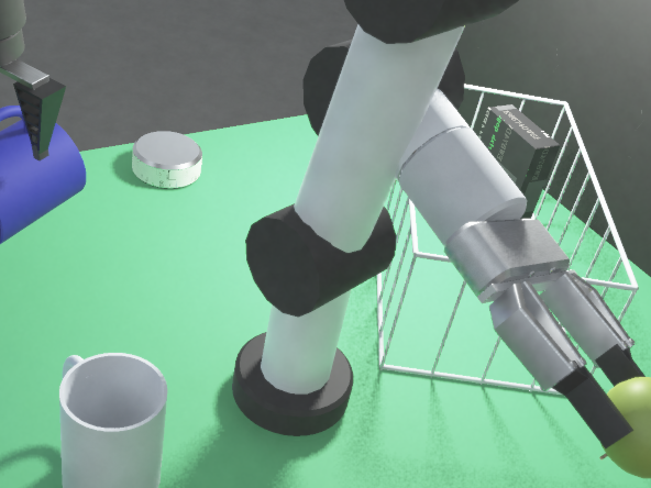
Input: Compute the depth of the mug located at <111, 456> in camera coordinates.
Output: The camera is 65.4 cm from the mug located at <111, 456>.
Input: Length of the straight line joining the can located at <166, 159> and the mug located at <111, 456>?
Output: Around 48.3 cm, point to point.
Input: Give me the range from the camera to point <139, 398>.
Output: The camera is 72.3 cm from point <139, 398>.
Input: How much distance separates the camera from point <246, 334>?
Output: The camera is 89.6 cm from point <246, 334>.
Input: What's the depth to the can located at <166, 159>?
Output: Its depth is about 105.9 cm.
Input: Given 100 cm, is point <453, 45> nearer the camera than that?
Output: yes
